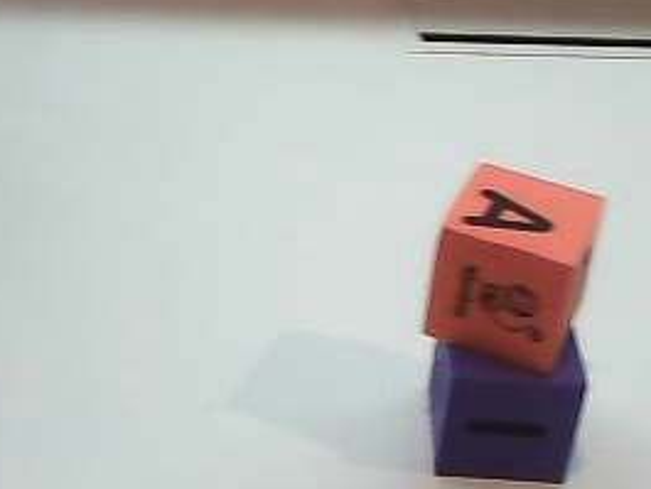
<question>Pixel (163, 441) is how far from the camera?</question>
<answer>About 43.3 cm</answer>
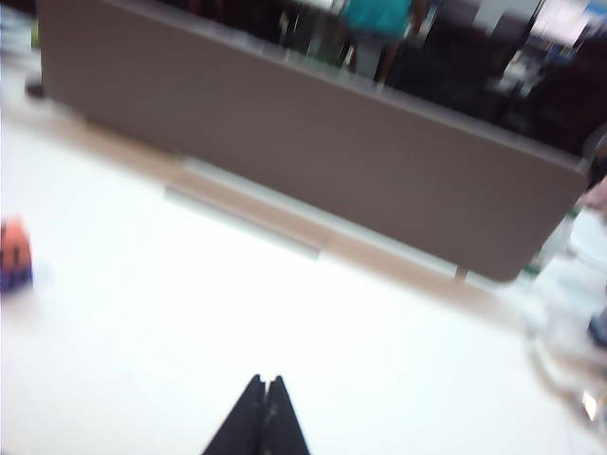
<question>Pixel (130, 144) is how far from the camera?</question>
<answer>About 105.5 cm</answer>
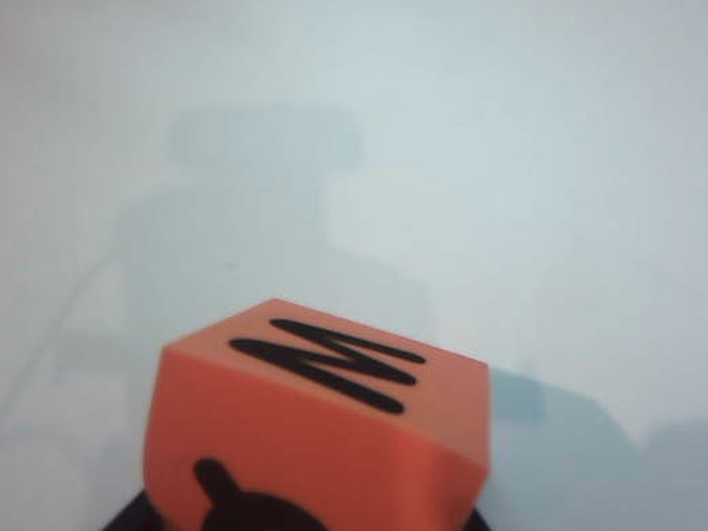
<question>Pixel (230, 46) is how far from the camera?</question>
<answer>About 30.0 cm</answer>
